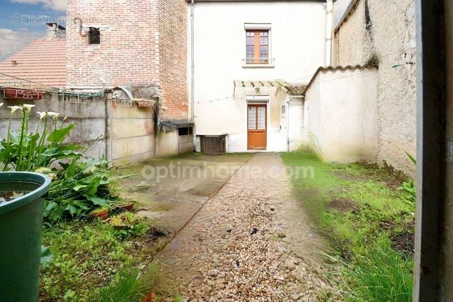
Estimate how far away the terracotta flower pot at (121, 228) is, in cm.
311.2
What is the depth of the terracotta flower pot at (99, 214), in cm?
338.9
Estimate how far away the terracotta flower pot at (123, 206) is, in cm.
376.4
